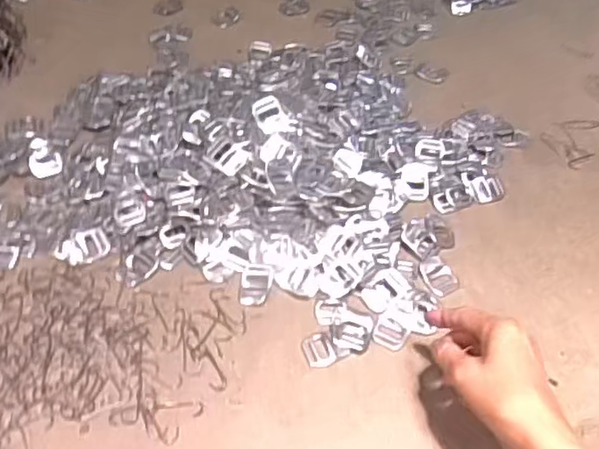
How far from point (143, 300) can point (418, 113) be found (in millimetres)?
399

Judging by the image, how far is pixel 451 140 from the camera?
2.292 ft

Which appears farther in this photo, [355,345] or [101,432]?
[355,345]

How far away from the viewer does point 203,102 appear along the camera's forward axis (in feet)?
2.283

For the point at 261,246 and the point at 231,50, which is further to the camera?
the point at 231,50

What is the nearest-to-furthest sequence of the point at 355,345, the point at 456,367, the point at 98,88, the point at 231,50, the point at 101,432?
the point at 456,367 < the point at 101,432 < the point at 355,345 < the point at 98,88 < the point at 231,50

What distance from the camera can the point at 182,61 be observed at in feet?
2.650

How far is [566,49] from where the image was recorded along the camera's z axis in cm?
88.1

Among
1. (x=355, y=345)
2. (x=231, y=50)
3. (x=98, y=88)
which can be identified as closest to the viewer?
(x=355, y=345)

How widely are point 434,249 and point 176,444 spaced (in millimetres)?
293

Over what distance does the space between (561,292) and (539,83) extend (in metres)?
0.337

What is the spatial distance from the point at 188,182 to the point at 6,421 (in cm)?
25.6

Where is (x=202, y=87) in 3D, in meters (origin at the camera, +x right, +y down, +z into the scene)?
(-0.107, -0.151, 0.713)

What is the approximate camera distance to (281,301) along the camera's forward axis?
0.569 metres

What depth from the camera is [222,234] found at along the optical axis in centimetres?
59.3

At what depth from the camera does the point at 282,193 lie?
0.619 meters

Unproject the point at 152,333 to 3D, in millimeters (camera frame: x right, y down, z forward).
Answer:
(-122, 91, 540)

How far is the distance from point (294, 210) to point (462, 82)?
332 millimetres

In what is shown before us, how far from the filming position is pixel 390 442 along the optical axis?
487 millimetres

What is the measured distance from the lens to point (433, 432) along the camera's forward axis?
49.9 cm

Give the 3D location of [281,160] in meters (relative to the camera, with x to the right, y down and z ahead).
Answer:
(-0.018, -0.061, 0.624)

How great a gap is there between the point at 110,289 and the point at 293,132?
0.234 metres

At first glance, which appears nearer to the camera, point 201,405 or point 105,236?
point 201,405
